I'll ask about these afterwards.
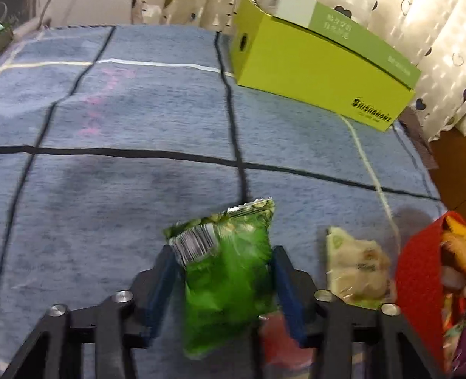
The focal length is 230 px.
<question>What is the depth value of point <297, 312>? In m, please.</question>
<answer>approx. 0.074 m</answer>
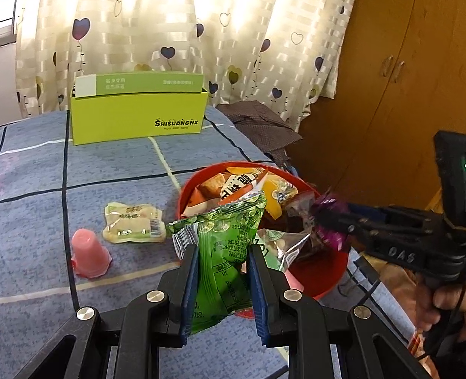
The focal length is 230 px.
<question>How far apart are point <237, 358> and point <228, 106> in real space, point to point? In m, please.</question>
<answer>approx. 0.730 m</answer>
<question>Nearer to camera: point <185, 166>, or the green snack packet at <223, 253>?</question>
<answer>the green snack packet at <223, 253></answer>
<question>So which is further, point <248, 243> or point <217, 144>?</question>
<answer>point <217, 144></answer>
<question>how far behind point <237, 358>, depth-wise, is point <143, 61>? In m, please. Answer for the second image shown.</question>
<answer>approx. 0.434 m</answer>
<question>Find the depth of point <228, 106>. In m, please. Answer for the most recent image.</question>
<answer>approx. 0.760 m</answer>
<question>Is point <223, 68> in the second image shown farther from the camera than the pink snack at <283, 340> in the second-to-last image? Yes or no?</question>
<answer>yes</answer>
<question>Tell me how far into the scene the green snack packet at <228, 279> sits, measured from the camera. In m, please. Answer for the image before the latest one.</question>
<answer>approx. 0.101 m</answer>
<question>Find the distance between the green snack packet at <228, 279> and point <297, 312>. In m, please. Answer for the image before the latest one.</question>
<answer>approx. 0.038 m</answer>
